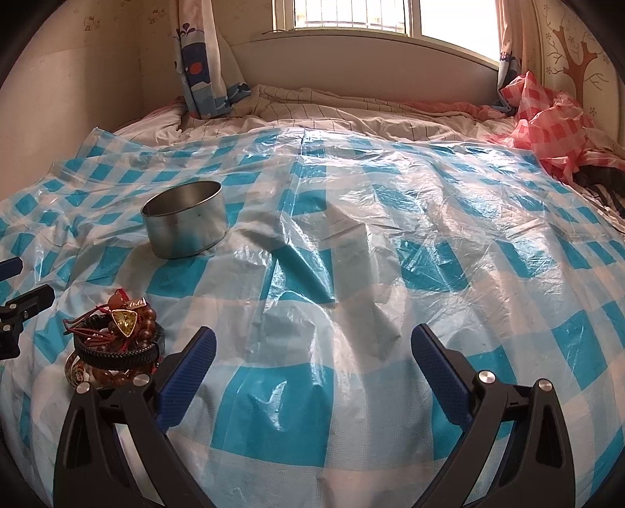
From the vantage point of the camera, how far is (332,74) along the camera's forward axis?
810mm

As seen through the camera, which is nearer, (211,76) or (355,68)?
(211,76)

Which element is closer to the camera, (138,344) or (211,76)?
(138,344)

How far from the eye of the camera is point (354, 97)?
0.84 metres

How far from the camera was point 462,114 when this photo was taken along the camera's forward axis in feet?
2.54

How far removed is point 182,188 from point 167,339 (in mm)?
197

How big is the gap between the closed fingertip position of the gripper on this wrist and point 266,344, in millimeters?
34

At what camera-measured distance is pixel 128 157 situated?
458 millimetres

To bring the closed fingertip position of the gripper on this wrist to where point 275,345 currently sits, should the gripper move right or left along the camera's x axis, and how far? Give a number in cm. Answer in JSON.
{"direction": "left", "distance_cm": 2.4}

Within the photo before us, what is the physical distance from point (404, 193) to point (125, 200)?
449mm

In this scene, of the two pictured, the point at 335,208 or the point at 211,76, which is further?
the point at 211,76

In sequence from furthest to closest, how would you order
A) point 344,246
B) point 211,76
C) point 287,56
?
point 287,56
point 211,76
point 344,246

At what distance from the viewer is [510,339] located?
0.10 metres

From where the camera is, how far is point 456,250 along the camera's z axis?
7.04 inches

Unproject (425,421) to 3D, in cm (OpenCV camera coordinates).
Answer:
(5.3, 7.6, 8.7)

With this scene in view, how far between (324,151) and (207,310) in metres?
0.39

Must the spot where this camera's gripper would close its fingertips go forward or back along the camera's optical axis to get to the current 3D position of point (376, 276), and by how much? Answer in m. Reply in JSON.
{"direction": "forward", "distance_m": 0.036}

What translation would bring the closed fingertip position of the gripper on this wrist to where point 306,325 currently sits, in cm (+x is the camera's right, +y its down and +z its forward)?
(-0.6, 0.3, 1.9)

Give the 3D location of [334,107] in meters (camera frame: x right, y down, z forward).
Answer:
(0.085, -0.624, 0.822)

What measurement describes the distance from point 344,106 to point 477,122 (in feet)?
1.95

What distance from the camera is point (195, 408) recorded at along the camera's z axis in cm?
9.7

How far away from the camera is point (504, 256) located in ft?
0.53

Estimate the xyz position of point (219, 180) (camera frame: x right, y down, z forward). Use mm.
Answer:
(-152, -133, 354)

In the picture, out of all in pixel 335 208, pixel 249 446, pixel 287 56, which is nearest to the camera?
pixel 249 446

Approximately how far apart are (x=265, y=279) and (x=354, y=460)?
14.1 centimetres

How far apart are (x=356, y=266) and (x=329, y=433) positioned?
0.388 ft

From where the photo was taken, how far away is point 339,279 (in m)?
0.17
